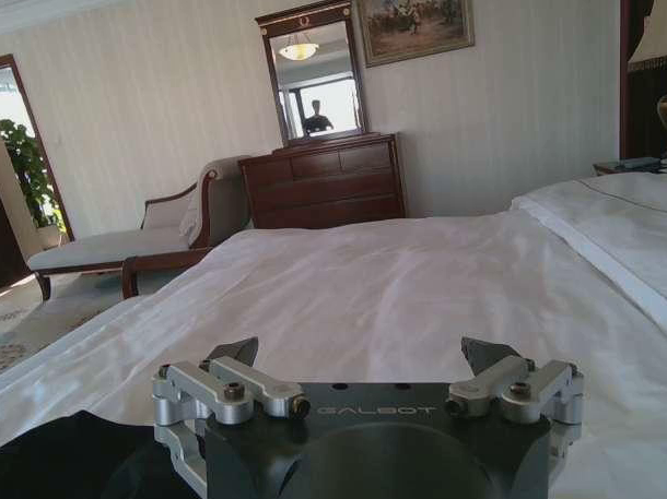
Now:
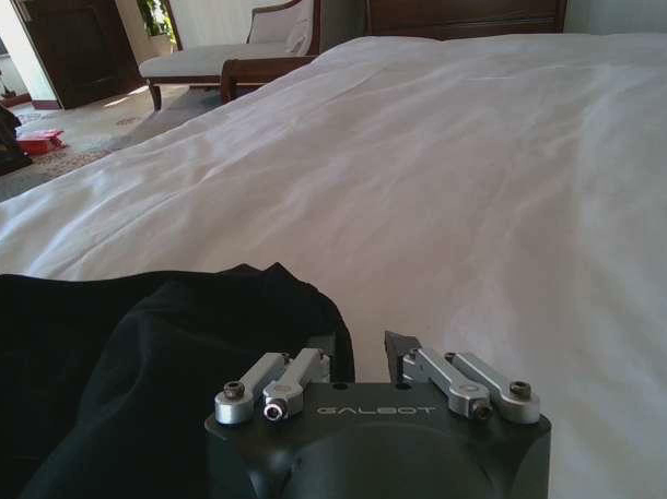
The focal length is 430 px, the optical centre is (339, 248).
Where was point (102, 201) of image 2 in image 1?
[46, 407]
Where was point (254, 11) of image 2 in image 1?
[147, 203]
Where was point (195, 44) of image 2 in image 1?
[88, 234]
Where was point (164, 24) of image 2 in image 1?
[53, 216]
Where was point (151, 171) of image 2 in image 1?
[84, 376]
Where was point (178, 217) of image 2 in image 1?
[117, 408]
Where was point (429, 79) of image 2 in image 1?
[291, 272]
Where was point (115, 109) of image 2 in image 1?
out of view
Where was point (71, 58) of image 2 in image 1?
out of view
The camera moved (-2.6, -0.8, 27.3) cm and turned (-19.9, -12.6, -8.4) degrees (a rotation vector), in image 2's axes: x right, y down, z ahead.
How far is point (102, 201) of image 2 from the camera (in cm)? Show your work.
Same point in image 1: (46, 407)
Lens distortion: small
Corrected for the turn = (46, 407) rotated by (19.9, 12.6, 8.4) degrees = (171, 212)
Shift in x = 171 − 102 = 69 px
Pixels from centre = 171 − 339 = -168 px
Depth = (focal length × move right − pixels from centre × move ahead) / shift = (430 × (-2.6) − (-168) × 27.3) / 69 = (-1118 − (-4586.4)) / 69 = 3468.4 / 69 = 50.3 cm
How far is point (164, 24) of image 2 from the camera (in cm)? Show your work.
Same point in image 1: (53, 216)
Lens distortion: small
Corrected for the turn = (53, 216) rotated by (19.9, 12.6, 8.4) degrees = (171, 32)
Shift in y = 32 − 24 = 8 px, too small to triangulate
Depth by eye ≈ 505.8 cm
